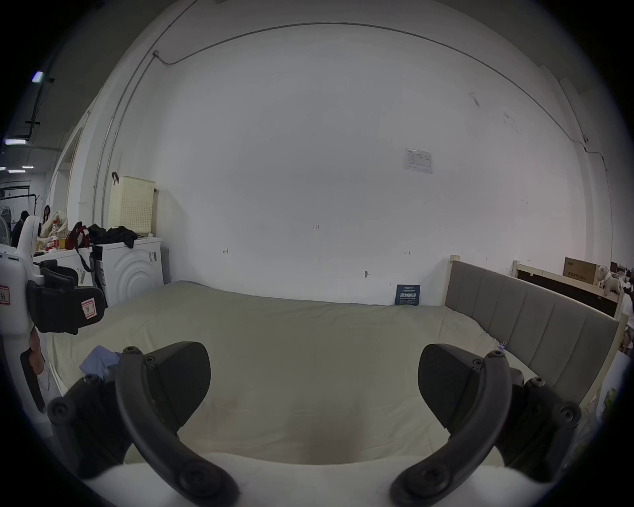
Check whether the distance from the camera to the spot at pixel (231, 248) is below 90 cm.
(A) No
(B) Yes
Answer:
(A) No
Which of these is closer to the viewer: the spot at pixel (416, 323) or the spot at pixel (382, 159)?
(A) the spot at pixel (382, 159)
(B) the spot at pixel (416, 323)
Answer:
(B) the spot at pixel (416, 323)
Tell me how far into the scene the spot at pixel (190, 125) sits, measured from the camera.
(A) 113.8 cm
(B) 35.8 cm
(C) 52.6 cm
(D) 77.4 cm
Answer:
(A) 113.8 cm
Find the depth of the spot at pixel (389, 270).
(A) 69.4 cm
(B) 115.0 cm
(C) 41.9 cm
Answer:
(B) 115.0 cm
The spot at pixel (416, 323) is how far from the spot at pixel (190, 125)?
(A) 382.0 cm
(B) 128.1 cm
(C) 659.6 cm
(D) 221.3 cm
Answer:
(D) 221.3 cm
